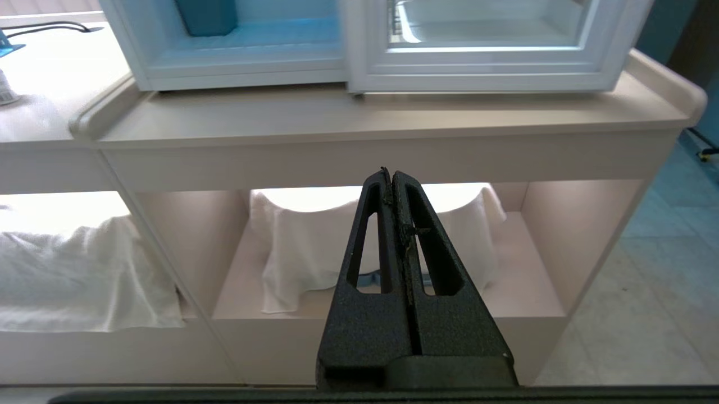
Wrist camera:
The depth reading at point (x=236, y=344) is 93.6 cm.
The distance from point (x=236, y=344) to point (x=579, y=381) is 101.5 cm.
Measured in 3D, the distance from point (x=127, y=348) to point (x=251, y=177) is 74.0 cm.
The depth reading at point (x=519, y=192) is 103.6 cm.
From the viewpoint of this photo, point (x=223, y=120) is 54.4 cm away.
